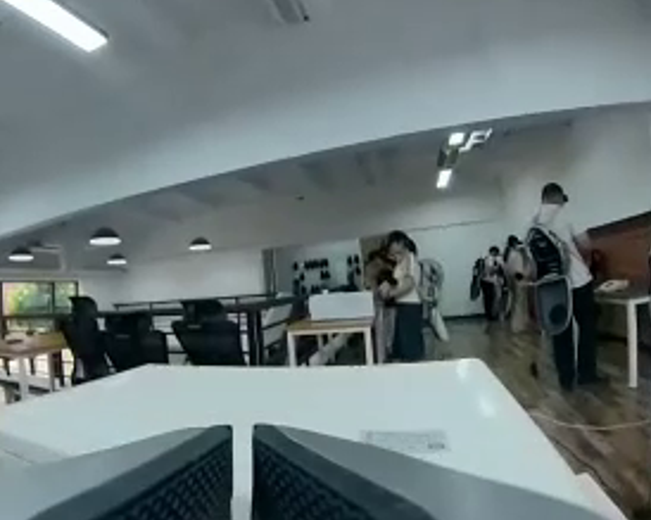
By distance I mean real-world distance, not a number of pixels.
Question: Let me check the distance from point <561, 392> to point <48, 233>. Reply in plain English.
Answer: Around 6.55 m.

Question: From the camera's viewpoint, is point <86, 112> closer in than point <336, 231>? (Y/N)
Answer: Y.

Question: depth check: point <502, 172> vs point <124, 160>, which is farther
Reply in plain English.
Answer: Point <502, 172> lies farther out.

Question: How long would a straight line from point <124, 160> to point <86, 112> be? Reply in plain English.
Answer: Just about 0.94 m.

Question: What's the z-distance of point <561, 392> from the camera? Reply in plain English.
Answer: Approximately 2.88 m.

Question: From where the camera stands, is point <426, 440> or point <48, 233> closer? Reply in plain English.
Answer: Point <426, 440>, it seems.

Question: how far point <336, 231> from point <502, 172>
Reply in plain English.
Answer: Roughly 2.60 m in a straight line.

